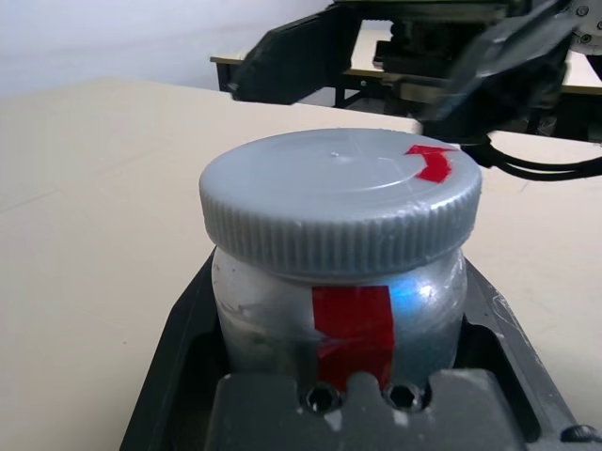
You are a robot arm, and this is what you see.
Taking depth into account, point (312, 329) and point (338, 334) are 0.005 m apart.
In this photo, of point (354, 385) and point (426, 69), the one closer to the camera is point (354, 385).
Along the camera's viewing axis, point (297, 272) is 0.063 m out.
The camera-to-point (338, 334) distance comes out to 0.067 m.
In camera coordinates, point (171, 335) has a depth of 0.077 m.
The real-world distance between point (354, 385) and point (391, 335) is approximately 0.012 m.
